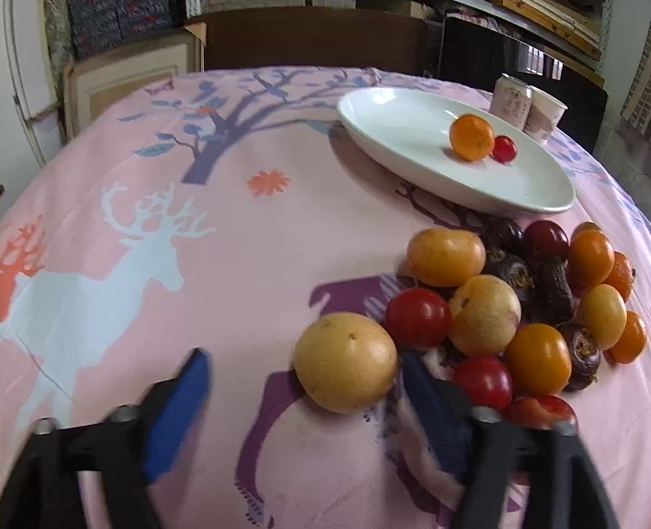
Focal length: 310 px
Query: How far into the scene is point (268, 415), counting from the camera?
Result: Seen from the camera, point (268, 415) lies at a depth of 11.4 cm.
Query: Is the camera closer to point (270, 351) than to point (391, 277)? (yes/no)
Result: Yes.
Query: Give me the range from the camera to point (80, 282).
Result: By my estimate, point (80, 282) is 13.9 cm from the camera.
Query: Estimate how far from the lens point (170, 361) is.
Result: Point (170, 361) appears at a camera distance of 12.4 cm.
